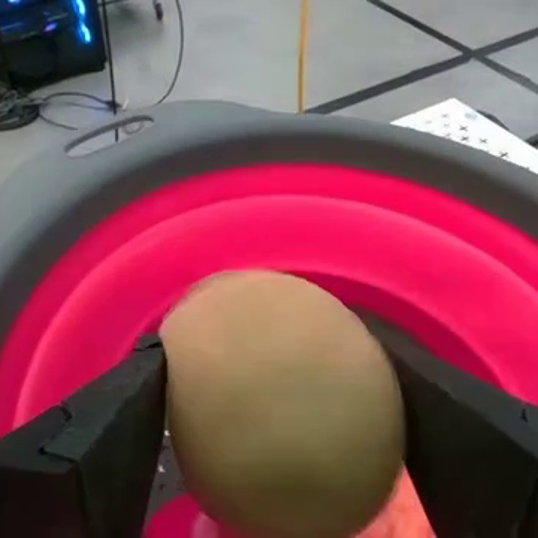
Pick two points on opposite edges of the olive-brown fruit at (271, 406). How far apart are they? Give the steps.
Actual size ≈ 4.4 cm
Endpoints: (169, 416), (400, 394)
Size in the image = √((400 − 169)² + (416 − 394)²) = 232 px
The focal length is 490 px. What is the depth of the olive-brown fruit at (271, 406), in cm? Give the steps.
Depth = focal length × actual size / size in the image = 490 × 4.4 / 232 = 9.3 cm
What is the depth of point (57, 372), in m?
0.142
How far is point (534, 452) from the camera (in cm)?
6.0
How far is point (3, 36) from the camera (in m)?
1.980
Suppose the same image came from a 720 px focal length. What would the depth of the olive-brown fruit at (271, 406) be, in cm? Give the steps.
Depth = focal length × actual size / size in the image = 720 × 4.4 / 232 = 13.7 cm
